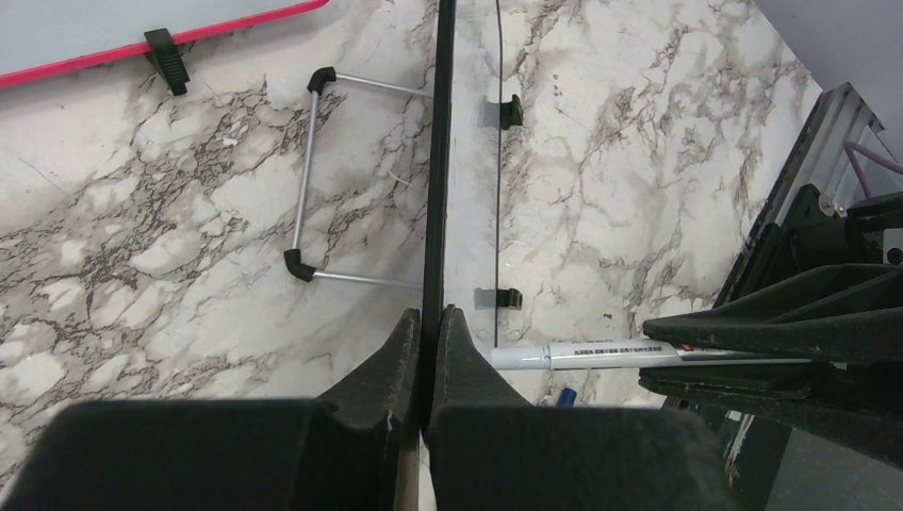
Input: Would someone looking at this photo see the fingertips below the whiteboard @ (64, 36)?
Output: yes
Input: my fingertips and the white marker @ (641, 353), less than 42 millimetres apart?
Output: no
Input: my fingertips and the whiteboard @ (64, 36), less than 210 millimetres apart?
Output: no
